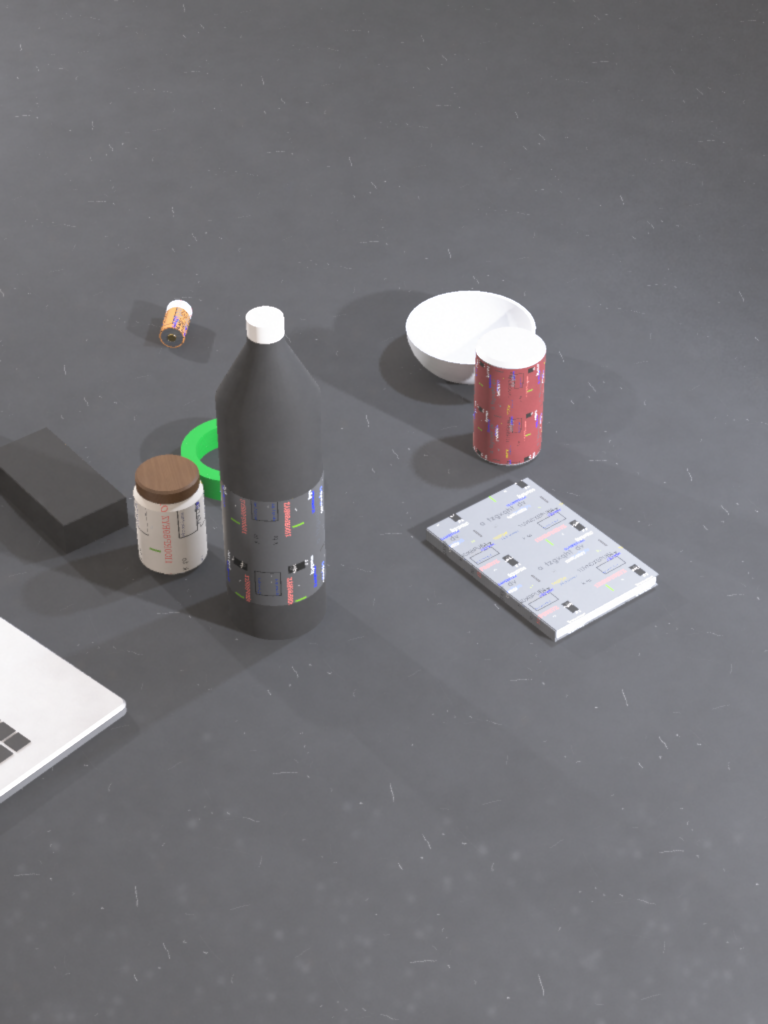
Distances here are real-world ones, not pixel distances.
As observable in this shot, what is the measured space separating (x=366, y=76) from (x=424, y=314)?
588 millimetres

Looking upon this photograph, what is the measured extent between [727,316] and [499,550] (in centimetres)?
47.5

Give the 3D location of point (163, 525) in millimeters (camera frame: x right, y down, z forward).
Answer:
(-196, 12, 2005)

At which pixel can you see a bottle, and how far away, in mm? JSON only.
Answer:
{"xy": [272, 485], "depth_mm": 1871}

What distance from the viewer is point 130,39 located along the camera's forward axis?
2867mm

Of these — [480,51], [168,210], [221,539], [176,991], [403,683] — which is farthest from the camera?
[480,51]

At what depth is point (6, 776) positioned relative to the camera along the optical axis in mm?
1834

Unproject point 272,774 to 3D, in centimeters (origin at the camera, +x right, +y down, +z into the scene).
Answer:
(-9.2, 21.6, 185.1)

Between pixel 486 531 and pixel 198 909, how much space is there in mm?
503

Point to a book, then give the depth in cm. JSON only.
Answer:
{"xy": [541, 558], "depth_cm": 204.5}

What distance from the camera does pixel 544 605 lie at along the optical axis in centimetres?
199.4

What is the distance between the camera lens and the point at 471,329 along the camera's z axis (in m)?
2.330

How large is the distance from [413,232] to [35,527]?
0.629 meters

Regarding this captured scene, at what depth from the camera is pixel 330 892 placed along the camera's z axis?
175.1cm

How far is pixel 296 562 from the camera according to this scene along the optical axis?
1.930 m

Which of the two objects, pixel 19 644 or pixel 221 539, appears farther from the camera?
pixel 221 539

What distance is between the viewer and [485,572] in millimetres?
2030

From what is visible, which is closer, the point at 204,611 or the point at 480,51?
the point at 204,611

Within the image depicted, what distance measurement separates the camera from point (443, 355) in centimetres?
231.0
